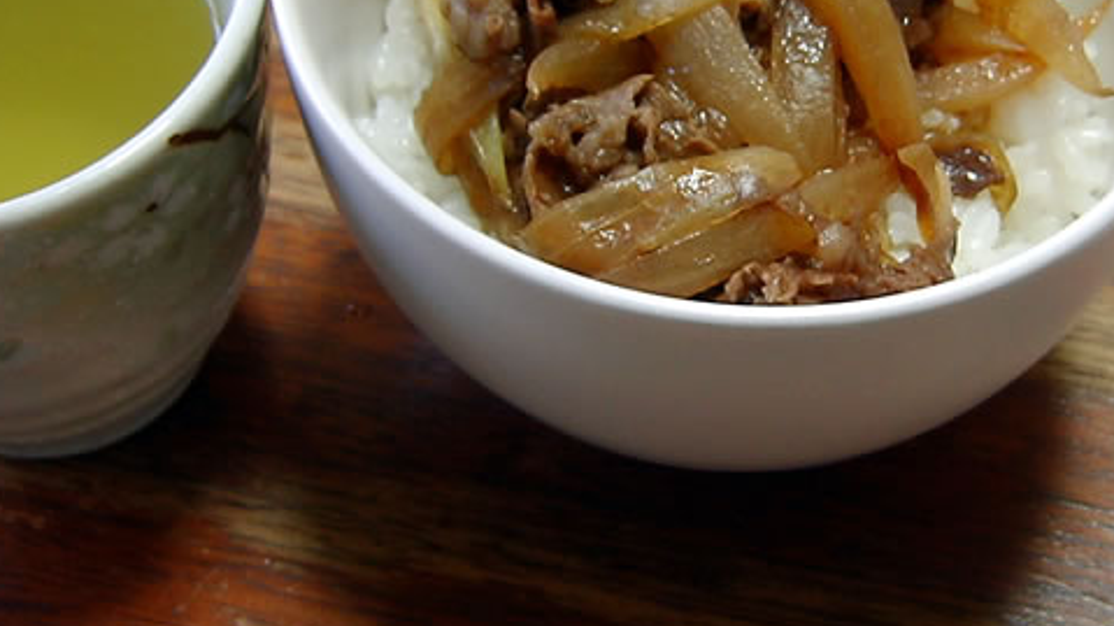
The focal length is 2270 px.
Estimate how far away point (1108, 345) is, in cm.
34.1
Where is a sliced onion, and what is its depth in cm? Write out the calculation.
Pixel: (654, 208)
Opposite edges: (524, 247), (794, 161)
Span in the image = sqrt((794 - 524)^2 + (247 - 161)^2) = 283 px
True span: about 3.8 cm
Depth = focal length * true span / span in the image = 2270 * 3.8 / 283 = 30.5 cm
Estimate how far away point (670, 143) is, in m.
0.309
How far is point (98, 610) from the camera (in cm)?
31.1
